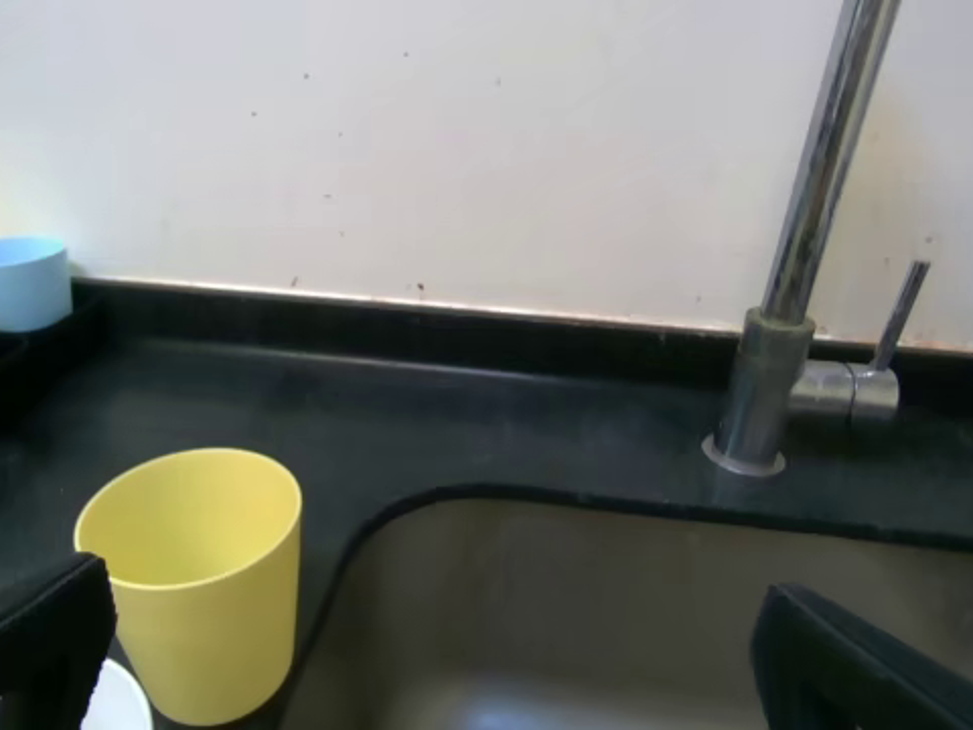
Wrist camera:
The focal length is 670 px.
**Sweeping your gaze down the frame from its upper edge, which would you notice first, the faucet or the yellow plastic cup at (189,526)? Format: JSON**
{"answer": "the faucet"}

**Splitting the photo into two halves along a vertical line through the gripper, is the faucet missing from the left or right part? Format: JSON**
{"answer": "left"}

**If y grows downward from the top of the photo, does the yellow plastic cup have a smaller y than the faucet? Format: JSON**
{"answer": "no"}

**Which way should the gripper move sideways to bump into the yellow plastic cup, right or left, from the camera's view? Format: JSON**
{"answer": "left"}

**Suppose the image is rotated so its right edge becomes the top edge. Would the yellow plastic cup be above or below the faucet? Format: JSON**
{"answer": "below"}

